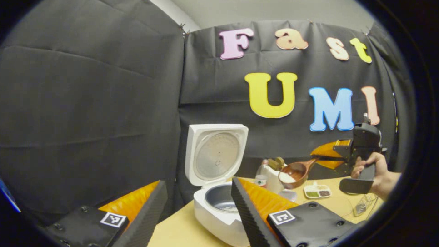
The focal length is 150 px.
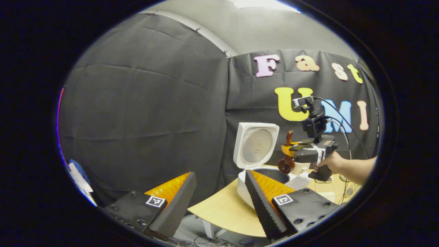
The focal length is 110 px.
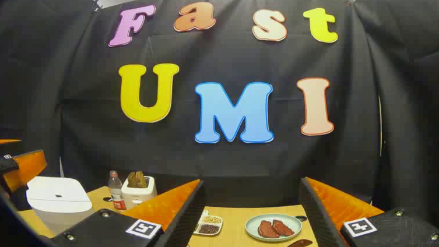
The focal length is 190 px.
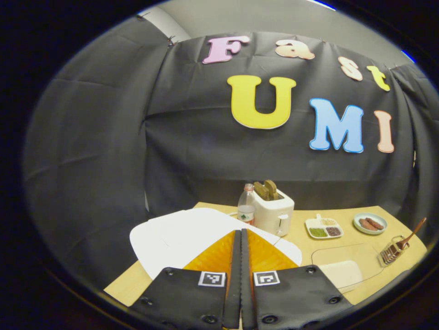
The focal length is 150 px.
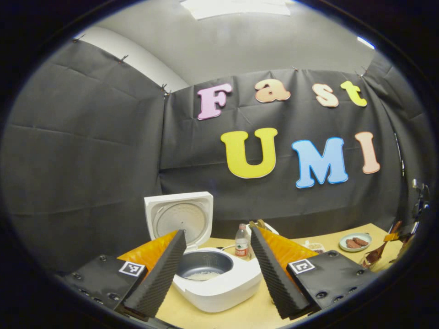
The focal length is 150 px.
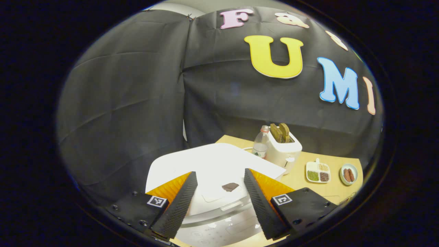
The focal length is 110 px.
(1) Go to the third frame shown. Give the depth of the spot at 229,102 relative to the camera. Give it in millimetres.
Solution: 843 mm.
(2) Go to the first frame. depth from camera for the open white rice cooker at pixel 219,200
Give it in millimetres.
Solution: 558 mm.
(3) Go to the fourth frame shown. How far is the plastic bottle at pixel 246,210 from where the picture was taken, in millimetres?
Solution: 512 mm.
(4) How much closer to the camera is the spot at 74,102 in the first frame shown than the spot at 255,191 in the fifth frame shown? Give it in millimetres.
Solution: 502 mm.
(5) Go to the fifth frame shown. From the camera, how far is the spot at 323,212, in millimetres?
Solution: 686 mm.
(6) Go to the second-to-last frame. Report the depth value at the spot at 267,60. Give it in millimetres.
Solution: 1804 mm.
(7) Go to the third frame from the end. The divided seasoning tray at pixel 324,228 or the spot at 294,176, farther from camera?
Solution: The spot at 294,176.
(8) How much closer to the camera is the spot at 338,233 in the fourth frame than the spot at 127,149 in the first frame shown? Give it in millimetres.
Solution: 274 mm.
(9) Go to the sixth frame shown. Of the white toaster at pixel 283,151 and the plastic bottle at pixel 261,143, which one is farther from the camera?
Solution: The plastic bottle.
